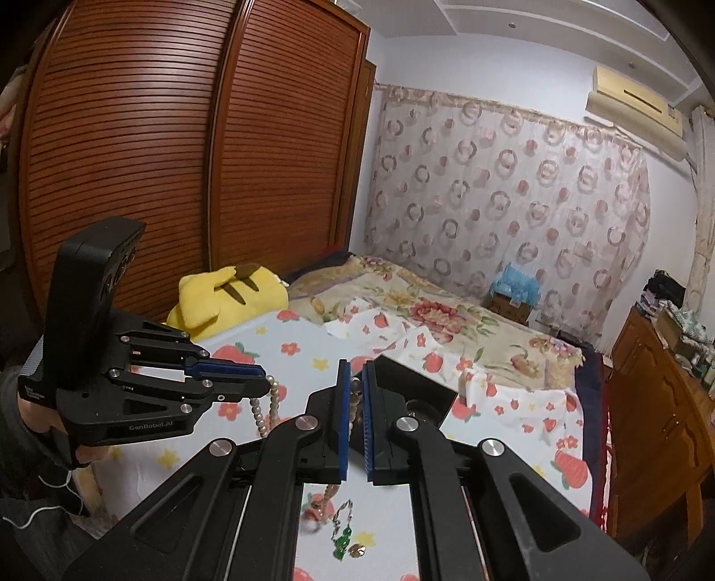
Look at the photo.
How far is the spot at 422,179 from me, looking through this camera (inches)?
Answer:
79.4 in
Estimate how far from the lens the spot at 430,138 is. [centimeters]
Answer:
185.0 cm
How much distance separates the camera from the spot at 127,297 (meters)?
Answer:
0.695 m
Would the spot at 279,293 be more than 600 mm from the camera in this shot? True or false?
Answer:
true
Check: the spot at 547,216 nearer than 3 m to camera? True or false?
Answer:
true
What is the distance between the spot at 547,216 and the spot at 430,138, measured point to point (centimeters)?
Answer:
108.1 cm
